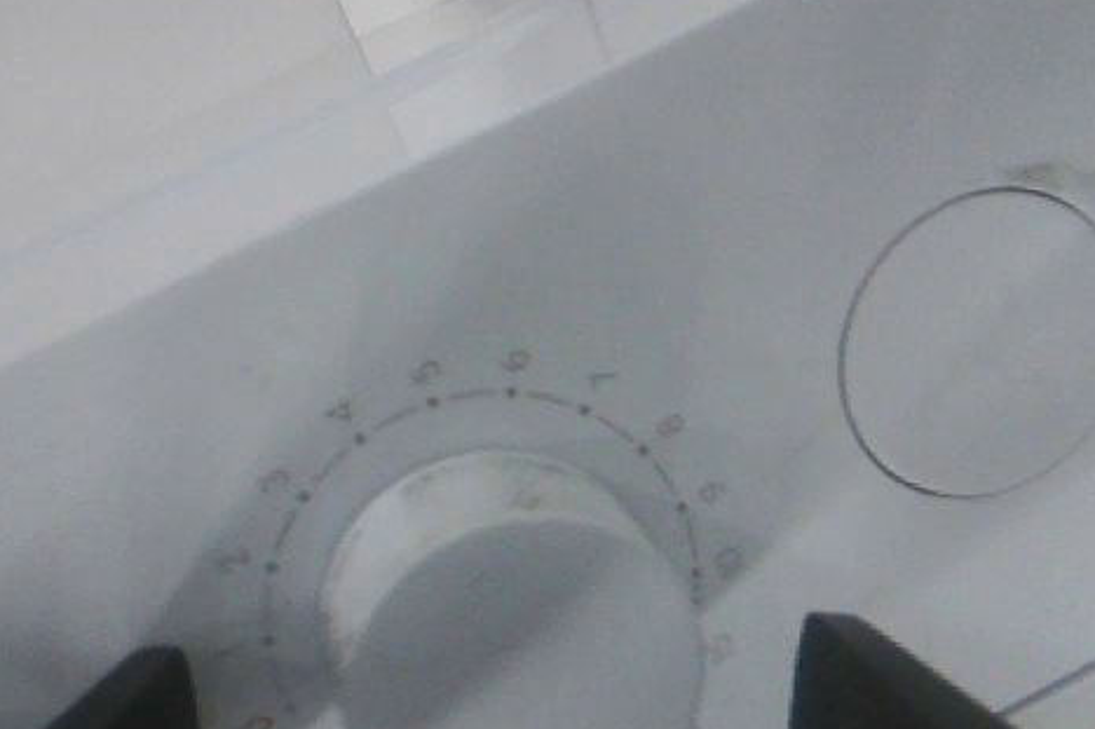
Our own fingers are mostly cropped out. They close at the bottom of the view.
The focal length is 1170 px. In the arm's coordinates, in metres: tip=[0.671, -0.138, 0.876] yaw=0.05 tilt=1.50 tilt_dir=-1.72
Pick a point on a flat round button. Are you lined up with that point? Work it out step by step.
Flat round button: at (985, 341)
Where the gripper would land if lowered vertically: (596, 674)
Error right in the image ≈ -0.017 m (as if seen from straight overhead; perspective puts the point's pixel right of the landing spot)
Error up in the image ≈ -0.014 m (as if seen from straight overhead; perspective puts the point's pixel above the landing spot)
Image right, in the arm's axes = (cos(yaw), sin(yaw)) = (cos(0.05), sin(0.05)) = (0.999, 0.050)
Image up, in the arm's axes = (-sin(yaw), cos(yaw)) = (-0.050, 0.999)
Move = error right · image right + error up · image up = -0.017 · (0.999, 0.050) + (-0.014) · (-0.050, 0.999) = (-0.016, -0.015) m
Target = tip + move = (0.671, -0.138) + (-0.016, -0.015) = (0.655, -0.153) m
Length of the move = √((-0.016)² + (-0.015)²) = 0.022 m
Lined up (within 0.02 m)? 0.022 ≥ 0.02, so no
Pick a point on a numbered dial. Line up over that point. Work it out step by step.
Numbered dial: at (512, 643)
Where the gripper would land if lowered vertically: (596, 674)
Error right in the image ≈ -0.009 m
Error up in the image ≈ 0.006 m
Image right, in the arm's axes = (cos(yaw), sin(yaw)) = (cos(0.05), sin(0.05)) = (0.999, 0.050)
Image up, in the arm's axes = (-sin(yaw), cos(yaw)) = (-0.050, 0.999)
Move = error right · image right + error up · image up = -0.009 · (0.999, 0.050) + 0.006 · (-0.050, 0.999) = (-0.009, 0.006) m
Target = tip + move = (0.671, -0.138) + (-0.009, 0.006) = (0.662, -0.132) m
Length of the move = √((-0.009)² + 0.006²) = 0.011 m
Lined up before moving (within 0.02 m)? 0.011 < 0.02, so yes
